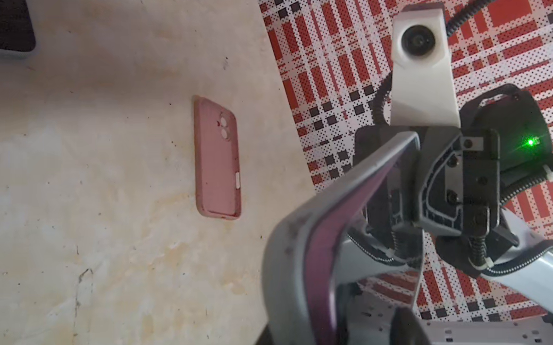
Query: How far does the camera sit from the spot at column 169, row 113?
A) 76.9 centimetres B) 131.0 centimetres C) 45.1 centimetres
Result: C
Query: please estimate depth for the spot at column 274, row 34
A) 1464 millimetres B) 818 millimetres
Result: B
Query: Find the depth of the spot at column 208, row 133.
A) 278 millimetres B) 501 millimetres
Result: B
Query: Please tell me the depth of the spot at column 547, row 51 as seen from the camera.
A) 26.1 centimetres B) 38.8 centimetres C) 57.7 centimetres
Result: C
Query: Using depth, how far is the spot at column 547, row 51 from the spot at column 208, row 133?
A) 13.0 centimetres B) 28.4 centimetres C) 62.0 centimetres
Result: C
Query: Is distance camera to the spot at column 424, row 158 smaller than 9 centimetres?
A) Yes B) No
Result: B
